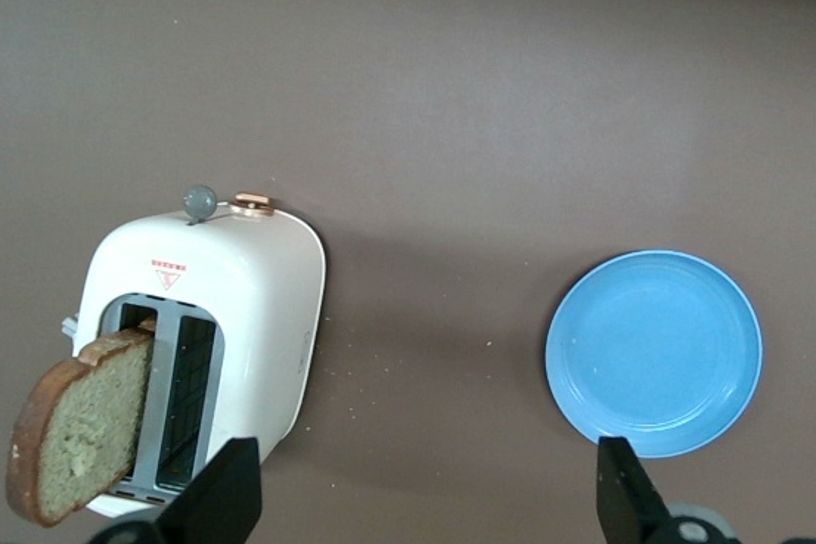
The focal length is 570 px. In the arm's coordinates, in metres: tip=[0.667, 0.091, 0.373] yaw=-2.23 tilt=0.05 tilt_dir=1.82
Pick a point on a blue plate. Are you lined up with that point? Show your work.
Blue plate: pixel (654, 353)
Going straight down, the gripper lands at: (469, 246)
Error right in the picture ≈ 0.175 m
Error up in the picture ≈ -0.103 m
Picture right, in the arm's axes = (cos(yaw), sin(yaw)) = (cos(-2.23), sin(-2.23)) = (-0.612, -0.790)
Picture up, in the arm's axes = (-sin(yaw), cos(yaw)) = (0.790, -0.612)
Move = error right × picture right + error up × picture up = 0.175 × (-0.612, -0.790) + (-0.103) × (0.790, -0.612) = (-0.188, -0.075) m
New position = tip + move = (0.667, 0.091) + (-0.188, -0.075) = (0.479, 0.016) m
Length of the move = √((-0.188)² + (-0.075)²) = 0.202 m
Lined up (within 0.02 m)? 0.202 ≥ 0.02, so no
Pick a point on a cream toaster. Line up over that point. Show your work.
Cream toaster: pixel (248, 316)
Going straight down, the gripper lands at: (469, 246)
Error right in the picture ≈ -0.145 m
Error up in the picture ≈ -0.021 m
Picture right, in the arm's axes = (cos(yaw), sin(yaw)) = (cos(-2.23), sin(-2.23)) = (-0.612, -0.790)
Picture up, in the arm's axes = (-sin(yaw), cos(yaw)) = (0.790, -0.612)
Move = error right × picture right + error up × picture up = -0.145 × (-0.612, -0.790) + (-0.021) × (0.790, -0.612) = (0.072, 0.127) m
New position = tip + move = (0.667, 0.091) + (0.072, 0.127) = (0.739, 0.218) m
Length of the move = √(0.072² + 0.127²) = 0.146 m
Lined up before the move (within 0.02 m)? 0.146 ≥ 0.02, so no
